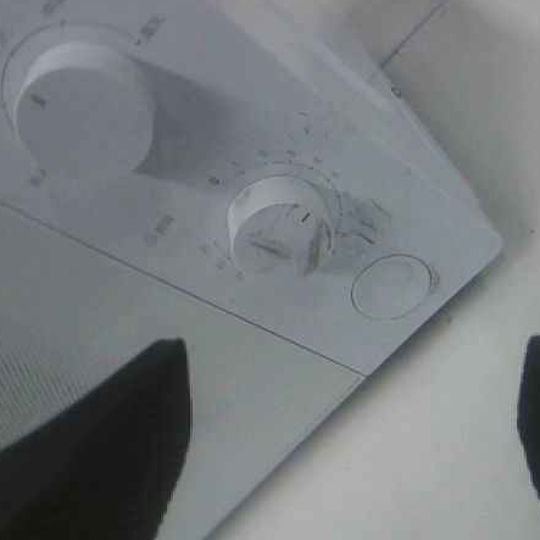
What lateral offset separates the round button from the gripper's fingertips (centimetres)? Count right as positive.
+2.0
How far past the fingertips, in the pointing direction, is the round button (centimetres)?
13.2
